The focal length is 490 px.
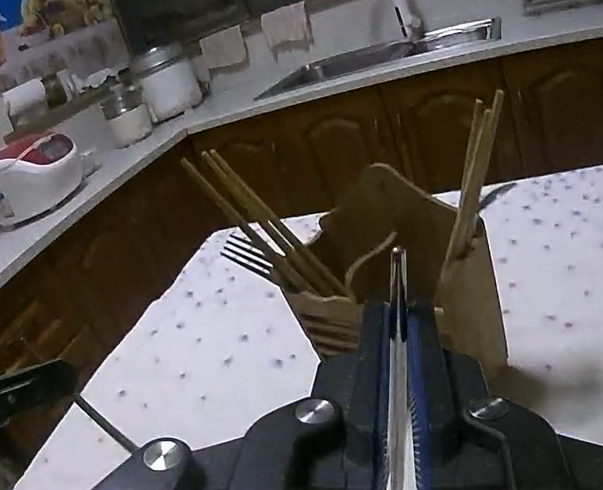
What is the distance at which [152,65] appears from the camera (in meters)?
1.810

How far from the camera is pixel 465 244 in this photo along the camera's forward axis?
11.54 inches

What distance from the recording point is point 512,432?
72mm

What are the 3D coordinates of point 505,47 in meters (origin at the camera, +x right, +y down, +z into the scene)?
(0.515, -0.506, 1.112)

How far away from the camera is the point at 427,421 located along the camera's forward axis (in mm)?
79

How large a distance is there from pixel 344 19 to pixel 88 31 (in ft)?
4.116

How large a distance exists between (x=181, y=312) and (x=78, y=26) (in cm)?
195.8

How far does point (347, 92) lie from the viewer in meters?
1.359

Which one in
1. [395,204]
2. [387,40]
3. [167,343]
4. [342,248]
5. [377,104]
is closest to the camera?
[395,204]

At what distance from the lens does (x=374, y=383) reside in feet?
0.304

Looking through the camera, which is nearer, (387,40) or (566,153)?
(566,153)

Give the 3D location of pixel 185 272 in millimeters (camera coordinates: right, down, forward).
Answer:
(-179, 44, 743)

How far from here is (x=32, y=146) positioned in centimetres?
121.6

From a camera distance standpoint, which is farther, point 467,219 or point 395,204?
point 395,204

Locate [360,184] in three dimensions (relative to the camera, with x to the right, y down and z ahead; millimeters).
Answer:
(43, -44, 355)

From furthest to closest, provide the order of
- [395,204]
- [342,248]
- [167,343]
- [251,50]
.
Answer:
[251,50], [167,343], [342,248], [395,204]

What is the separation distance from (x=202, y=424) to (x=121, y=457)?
9.6 centimetres

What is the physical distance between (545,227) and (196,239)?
1.324 metres

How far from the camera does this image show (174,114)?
188.4 cm

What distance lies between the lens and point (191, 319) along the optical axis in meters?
0.619

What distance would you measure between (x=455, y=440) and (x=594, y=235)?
467 mm

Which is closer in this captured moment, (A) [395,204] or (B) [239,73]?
(A) [395,204]

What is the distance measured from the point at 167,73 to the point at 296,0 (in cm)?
64.1
